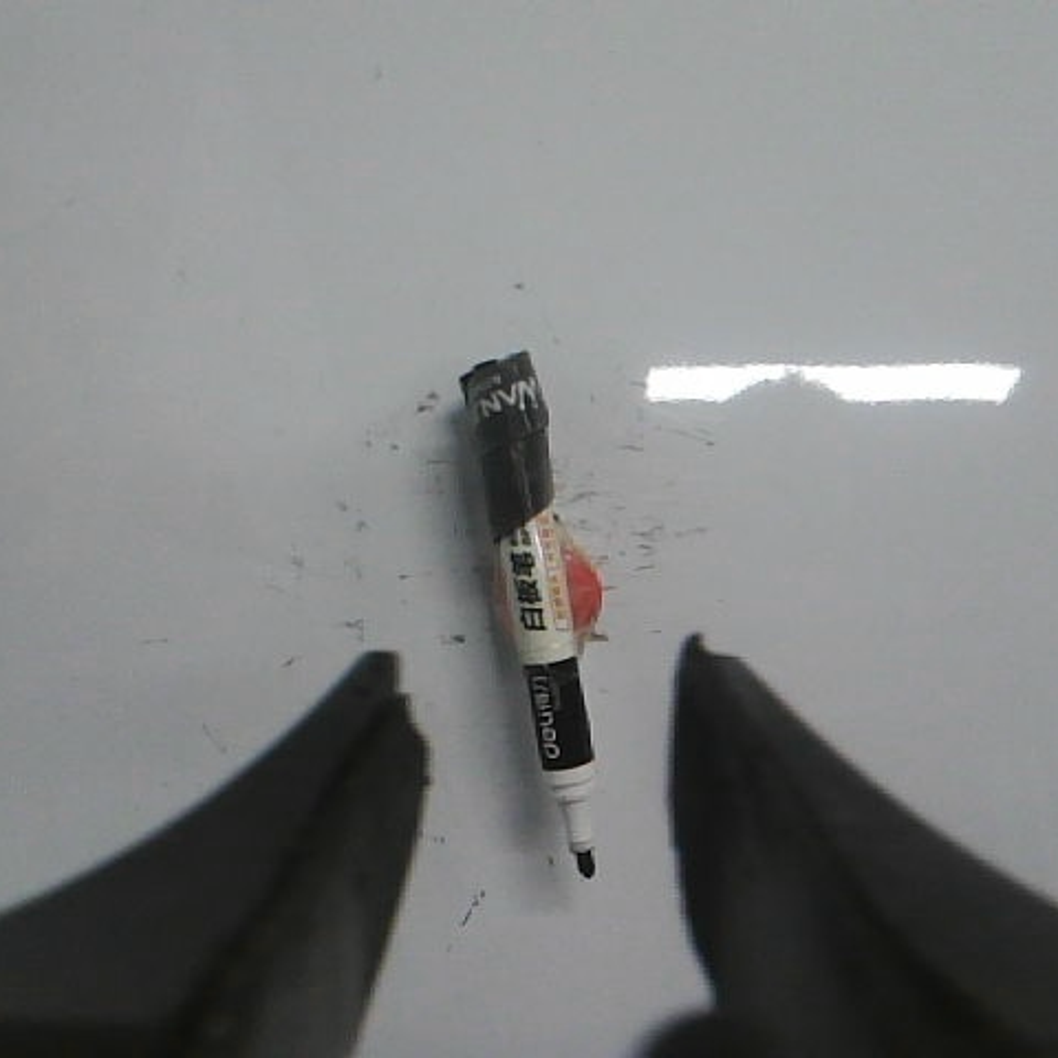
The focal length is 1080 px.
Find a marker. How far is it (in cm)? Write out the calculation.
Pixel: (503, 395)
Endpoints: (497, 359), (592, 844)
Apparent span = sqrt((592 - 497)^2 + (844 - 359)^2) = 494 px
Physical span ≈ 13.0 cm
Depth = focal length * physical span / apparent span = 1080 * 13.0 / 494 = 28.4 cm
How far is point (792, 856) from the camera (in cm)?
8.7
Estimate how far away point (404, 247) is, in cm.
30.3
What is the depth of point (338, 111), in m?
0.303
